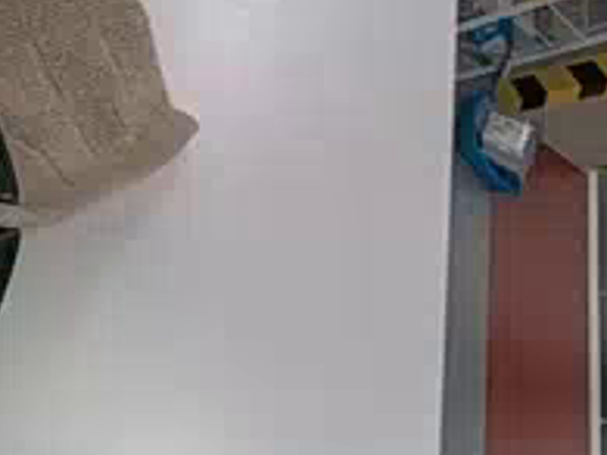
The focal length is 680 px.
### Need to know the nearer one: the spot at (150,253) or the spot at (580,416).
The spot at (150,253) is closer.

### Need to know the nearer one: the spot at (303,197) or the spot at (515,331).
The spot at (303,197) is closer.

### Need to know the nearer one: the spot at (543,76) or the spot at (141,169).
The spot at (141,169) is closer.

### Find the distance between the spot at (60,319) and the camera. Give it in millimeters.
It's roughly 255 millimetres from the lens.

